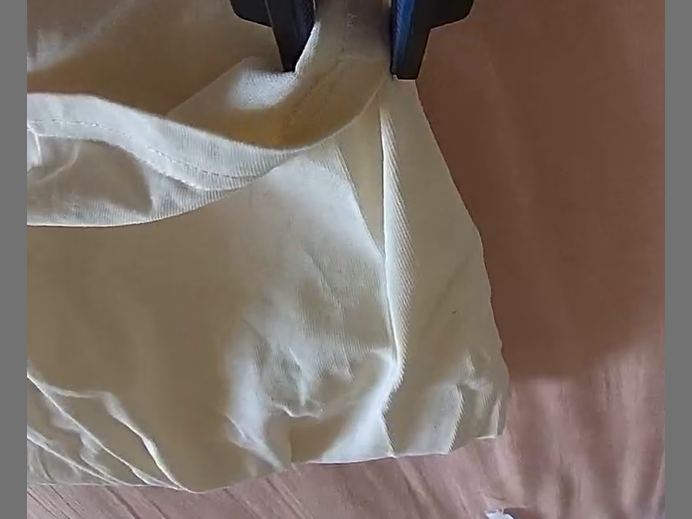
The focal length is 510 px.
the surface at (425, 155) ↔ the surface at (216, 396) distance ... 10 centimetres
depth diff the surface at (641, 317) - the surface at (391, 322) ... 4 centimetres
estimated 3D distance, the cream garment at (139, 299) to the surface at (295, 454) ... 8 centimetres
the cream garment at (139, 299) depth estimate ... 14 centimetres
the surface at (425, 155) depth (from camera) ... 12 centimetres
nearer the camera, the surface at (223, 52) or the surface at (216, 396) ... the surface at (223, 52)
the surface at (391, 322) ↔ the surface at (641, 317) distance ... 11 centimetres
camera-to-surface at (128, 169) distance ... 11 centimetres
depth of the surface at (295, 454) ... 17 centimetres
